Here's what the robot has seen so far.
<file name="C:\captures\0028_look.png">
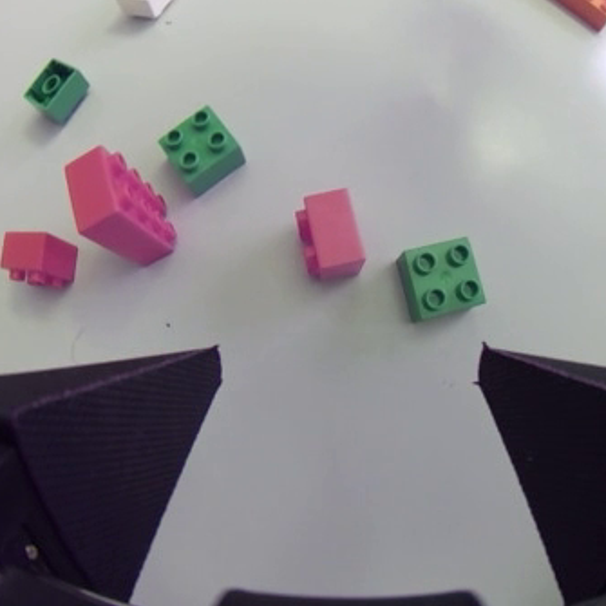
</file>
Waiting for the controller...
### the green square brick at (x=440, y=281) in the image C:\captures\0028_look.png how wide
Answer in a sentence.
The green square brick at (x=440, y=281) in the image C:\captures\0028_look.png is roughly 3.3 cm across.

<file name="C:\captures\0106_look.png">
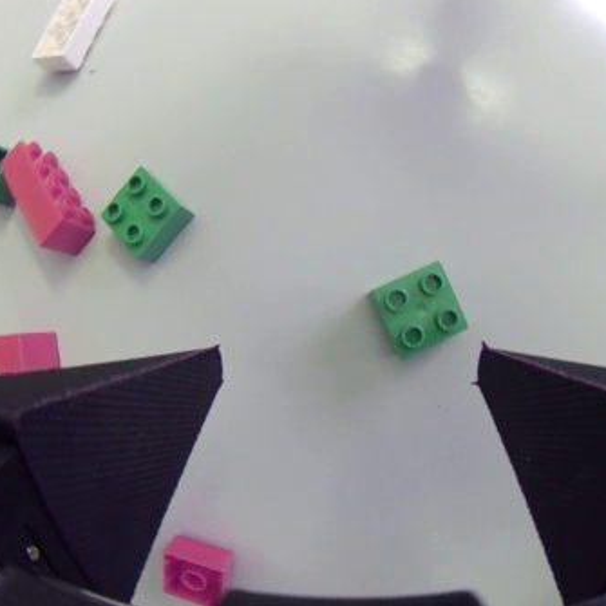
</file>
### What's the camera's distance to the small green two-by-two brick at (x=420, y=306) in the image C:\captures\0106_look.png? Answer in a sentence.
The camera sees the small green two-by-two brick at (x=420, y=306) in the image C:\captures\0106_look.png at a depth of 16.3 cm.

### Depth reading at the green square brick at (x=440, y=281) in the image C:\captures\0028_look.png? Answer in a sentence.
Measured from the camera, the green square brick at (x=440, y=281) in the image C:\captures\0028_look.png is 17.4 cm away.

